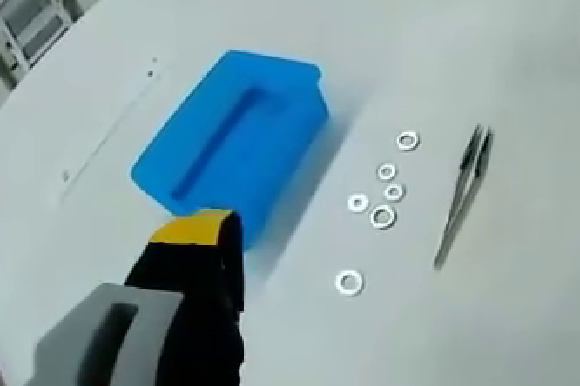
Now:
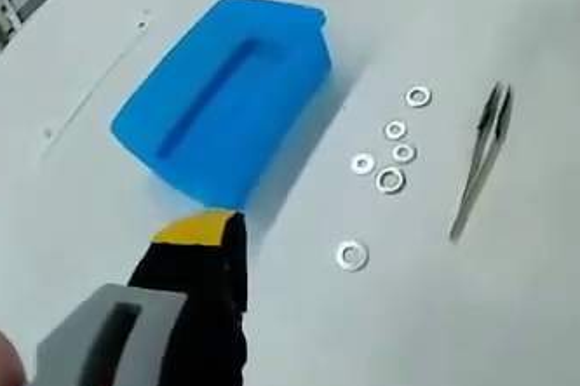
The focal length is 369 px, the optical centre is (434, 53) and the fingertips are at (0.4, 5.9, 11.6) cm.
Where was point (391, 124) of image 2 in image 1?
[382, 166]
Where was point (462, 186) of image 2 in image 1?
[445, 220]
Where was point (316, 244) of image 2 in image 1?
[317, 275]
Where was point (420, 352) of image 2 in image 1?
[412, 364]
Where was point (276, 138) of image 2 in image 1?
[281, 180]
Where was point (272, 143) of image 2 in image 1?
[278, 184]
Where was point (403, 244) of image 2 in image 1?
[395, 273]
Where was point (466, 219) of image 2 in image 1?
[449, 248]
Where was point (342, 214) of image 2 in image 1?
[340, 248]
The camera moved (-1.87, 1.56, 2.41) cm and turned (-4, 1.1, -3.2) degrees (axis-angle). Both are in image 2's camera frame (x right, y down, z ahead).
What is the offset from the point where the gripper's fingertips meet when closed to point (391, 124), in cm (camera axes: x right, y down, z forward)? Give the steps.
In image 1: (382, 166)
Lens distortion: small
Without the rotation = (382, 166) rotated by (4, -1.1, 3.2) degrees = (370, 135)
Shift in x = 370 − 391 = -21 px
Pixels from centre = 370 − 434 = -64 px
Depth = (focal length × move right − pixels from centre × move ahead) ÷ shift = (369 × (-1.87) − (-64) × 2.41) ÷ (-21) = (-690.03 − (-154.24)) ÷ (-21) = -535.79 ÷ (-21) = 25.5 cm
Right of the camera = (x − centre x) × depth ÷ focal length = (391 − 434) × 25.5 ÷ 369 = -3.0 cm
Down from the camera = (y − centre y) × depth ÷ focal length = (124 − 53) × 25.5 ÷ 369 = 4.9 cm
Offset = (right, down, depth) − fingertips = (-3.0, 4.9, 25.5) − (0.4, 5.9, 11.6) = (-3.4, -1.0, 13.9) cm
Between the fingers? no
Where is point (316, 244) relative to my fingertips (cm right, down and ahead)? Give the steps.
In image 1: (317, 275)
Lens distortion: too large to triangulate
Depth ≈ 19.4 cm
Right of the camera ≈ -7.2 cm
Down from the camera ≈ 11.6 cm
Offset = (right, down, depth) − fingertips = (-7.2, 11.6, 19.4) − (0.4, 5.9, 11.6) = (-7.6, 5.7, 7.8) cm
Between the fingers? no
